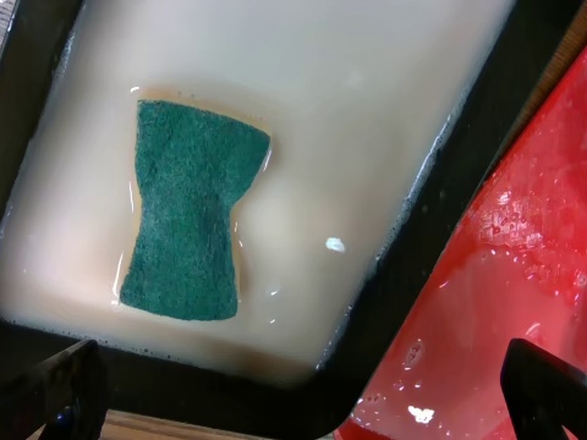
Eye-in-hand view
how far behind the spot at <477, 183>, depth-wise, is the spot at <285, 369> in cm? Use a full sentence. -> From the camera, the spot at <285, 369> is more distant than the spot at <477, 183> by 4.7 cm.
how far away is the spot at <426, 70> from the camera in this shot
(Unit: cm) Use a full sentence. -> The spot at <426, 70> sits 19.4 cm from the camera.
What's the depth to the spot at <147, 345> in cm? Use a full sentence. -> Along the camera's viewing axis, the spot at <147, 345> is 20.3 cm out.
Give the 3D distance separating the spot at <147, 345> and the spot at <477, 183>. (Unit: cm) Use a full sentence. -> In the real scene, the spot at <147, 345> and the spot at <477, 183> are separated by 17.9 cm, point to point.
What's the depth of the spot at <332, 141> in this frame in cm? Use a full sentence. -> The spot at <332, 141> appears at a camera distance of 19.4 cm.
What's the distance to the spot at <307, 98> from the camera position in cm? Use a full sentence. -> The depth of the spot at <307, 98> is 18.6 cm.
